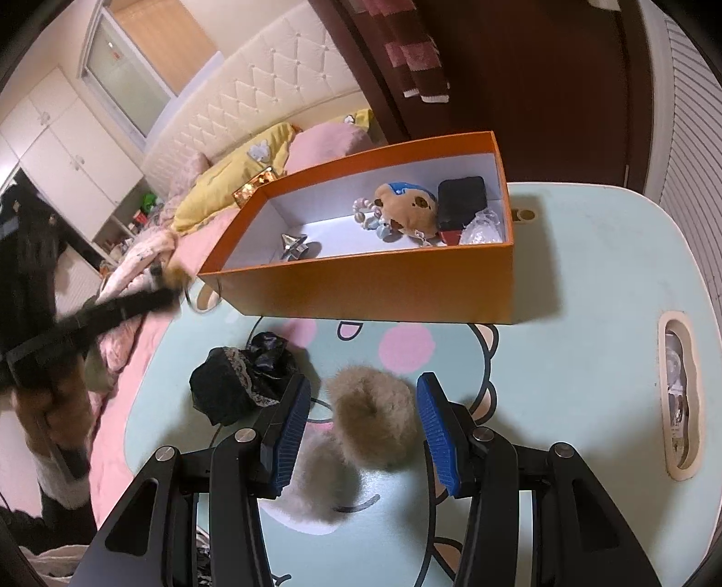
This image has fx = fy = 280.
Input: Is it the tan fluffy pom-pom at (375, 416) or the box at (377, 290) that's closer to the camera?
Output: Between the tan fluffy pom-pom at (375, 416) and the box at (377, 290), the one that comes first in depth is the tan fluffy pom-pom.
Input: camera to the black pouch at (462, 201) distance pls
Output: The image puts the black pouch at (462, 201) at a depth of 19.5 centimeters.
Input: How far away from the viewer does the spot at pixel (404, 348) sit?
Output: As far as I can tell, the spot at pixel (404, 348) is 17.8 centimeters from the camera.
Input: What's the z-distance of the mint cartoon-print table at (592, 364) from the camera?
Output: In this image, the depth of the mint cartoon-print table at (592, 364) is roughly 11.8 centimeters.
Input: What distance is the spot at pixel (528, 267) from the camera at?
Output: The spot at pixel (528, 267) appears at a camera distance of 17.3 centimeters.
